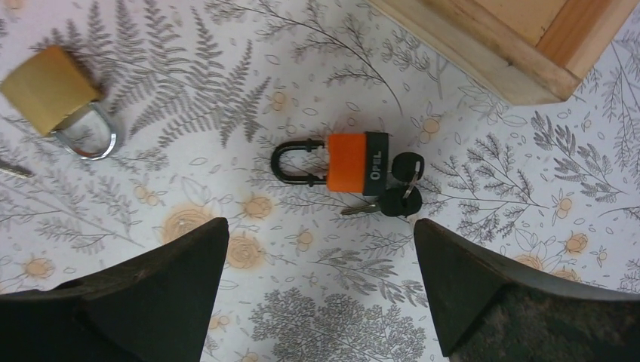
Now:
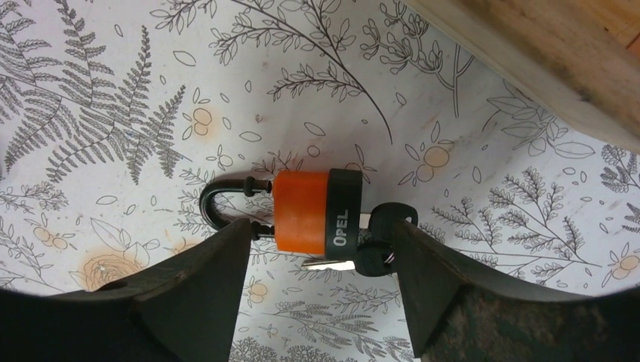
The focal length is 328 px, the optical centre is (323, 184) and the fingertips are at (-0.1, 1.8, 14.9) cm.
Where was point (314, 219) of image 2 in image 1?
[357, 165]
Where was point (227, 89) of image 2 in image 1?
[297, 79]
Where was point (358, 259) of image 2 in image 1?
[384, 199]
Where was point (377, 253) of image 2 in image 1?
[398, 194]
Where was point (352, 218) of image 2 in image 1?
[383, 158]
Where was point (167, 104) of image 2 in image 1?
[256, 89]
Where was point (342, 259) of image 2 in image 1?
[372, 204]
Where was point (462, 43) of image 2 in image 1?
[440, 50]
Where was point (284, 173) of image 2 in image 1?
[334, 135]
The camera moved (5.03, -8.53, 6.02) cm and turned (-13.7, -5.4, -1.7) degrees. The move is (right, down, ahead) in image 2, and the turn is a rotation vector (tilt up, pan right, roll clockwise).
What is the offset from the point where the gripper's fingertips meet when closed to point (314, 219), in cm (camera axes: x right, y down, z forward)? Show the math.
In image 1: (357, 165)
Lens distortion: small
Corrected for the turn = (357, 165) rotated by (13.7, 5.4, 1.7) degrees = (393, 84)
Shift in y = 84 - 219 = -135 px
Pixels from centre = 84 - 184 = -100 px
Depth = (focal length · move down - pixels from centre · move ahead) / shift = (328 · (-8.53) - (-100) · 6.02) / (-135) = (-2797.84 - (-602)) / (-135) = -2195.84 / (-135) = 16.3 cm
Right of the camera = (x - centre x) · depth / focal length = (314 - 323) · 16.3 / 328 = -0.4 cm
Down from the camera = (y - centre y) · depth / focal length = (219 - 184) · 16.3 / 328 = 1.7 cm
Offset = (right, down, depth) - fingertips = (-0.4, 1.7, 16.3) - (-0.1, 1.8, 14.9) = (-0.3, -0.1, 1.4) cm
Between the fingers? maybe
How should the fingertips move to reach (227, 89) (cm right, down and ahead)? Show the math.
In image 1: (297, 79)
Lens distortion: small
Corrected for the turn = (297, 79) rotated by (13.7, 5.4, 1.7) degrees = (332, -17)
Shift in y = -17 - 89 = -106 px
Pixels from centre = -17 - 184 = -201 px
Depth = (focal length · move down - pixels from centre · move ahead) / shift = (328 · (-8.53) - (-201) · 6.02) / (-106) = (-2797.84 - (-1210.02)) / (-106) = -1587.82 / (-106) = 15.0 cm
Right of the camera = (x - centre x) · depth / focal length = (227 - 323) · 15.0 / 328 = -4.4 cm
Down from the camera = (y - centre y) · depth / focal length = (89 - 184) · 15.0 / 328 = -4.3 cm
Offset = (right, down, depth) - fingertips = (-4.4, -4.3, 15.0) - (-0.1, 1.8, 14.9) = (-4.3, -6.1, 0.1) cm
Between the fingers? no
